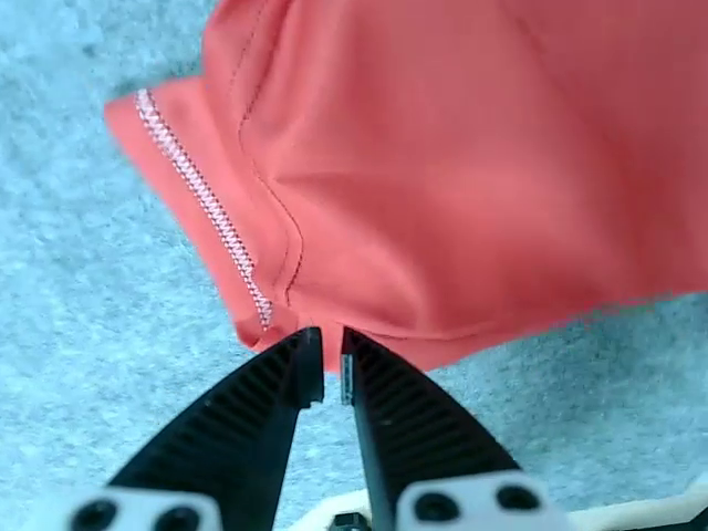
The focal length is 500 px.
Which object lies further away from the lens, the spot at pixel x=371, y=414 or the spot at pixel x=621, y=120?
The spot at pixel x=621, y=120.
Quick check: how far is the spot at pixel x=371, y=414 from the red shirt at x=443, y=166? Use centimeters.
8.4 cm.
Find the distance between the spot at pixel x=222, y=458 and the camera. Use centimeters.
8.6 cm.
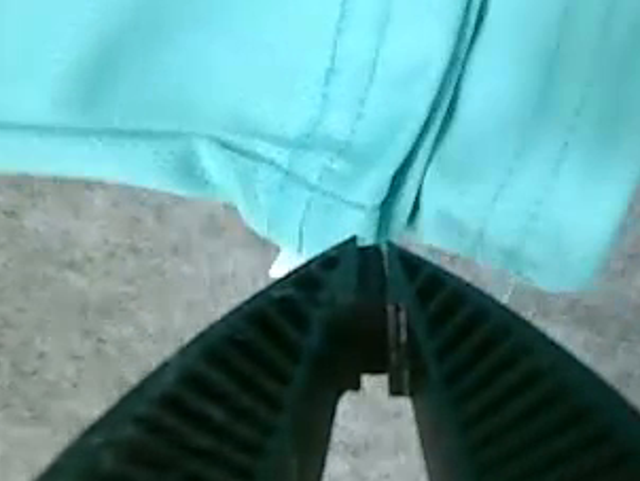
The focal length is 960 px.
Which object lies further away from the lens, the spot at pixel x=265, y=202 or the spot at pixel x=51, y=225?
The spot at pixel x=51, y=225.
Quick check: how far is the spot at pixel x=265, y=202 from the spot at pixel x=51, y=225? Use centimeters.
5.5 cm.
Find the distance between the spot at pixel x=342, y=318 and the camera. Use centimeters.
12.0 cm.
